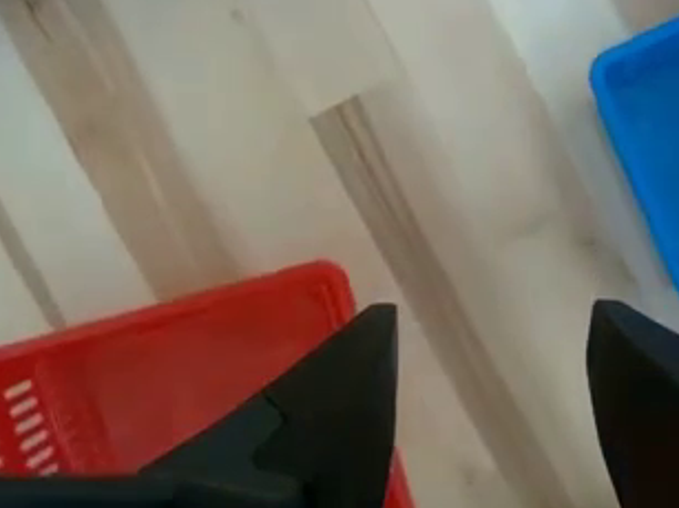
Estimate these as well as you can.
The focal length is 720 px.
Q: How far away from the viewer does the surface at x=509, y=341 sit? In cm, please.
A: 30.0 cm
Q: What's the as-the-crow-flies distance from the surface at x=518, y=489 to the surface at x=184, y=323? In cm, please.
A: 15.8 cm
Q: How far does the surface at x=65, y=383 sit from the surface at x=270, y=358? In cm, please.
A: 8.5 cm
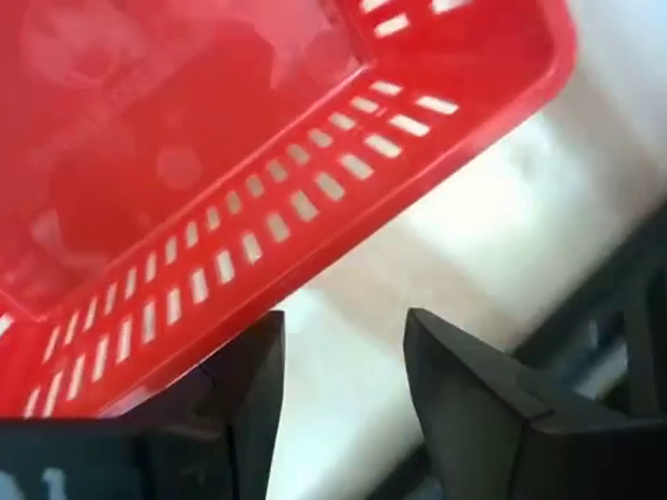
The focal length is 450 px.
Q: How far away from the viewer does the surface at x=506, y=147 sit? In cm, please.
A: 15.4 cm
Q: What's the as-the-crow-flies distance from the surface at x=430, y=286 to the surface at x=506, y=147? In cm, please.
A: 5.4 cm
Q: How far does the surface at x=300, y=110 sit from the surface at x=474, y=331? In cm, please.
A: 10.9 cm
